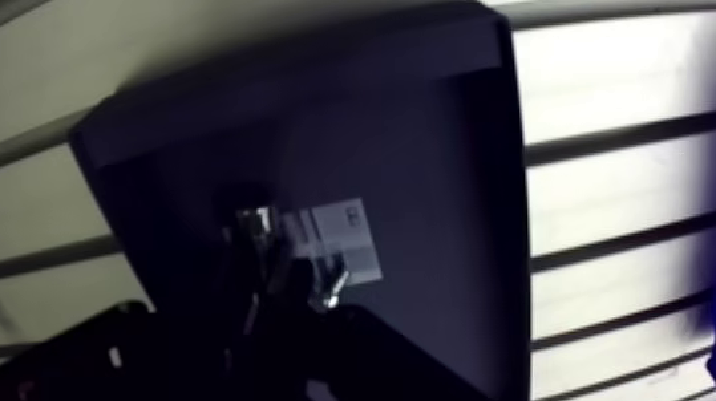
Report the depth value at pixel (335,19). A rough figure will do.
Approx. 15 cm
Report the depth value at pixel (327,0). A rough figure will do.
Approx. 14 cm
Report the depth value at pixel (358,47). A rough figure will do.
Approx. 12 cm
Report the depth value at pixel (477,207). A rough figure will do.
Approx. 17 cm
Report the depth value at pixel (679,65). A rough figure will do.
Approx. 15 cm
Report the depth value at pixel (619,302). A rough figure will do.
Approx. 21 cm
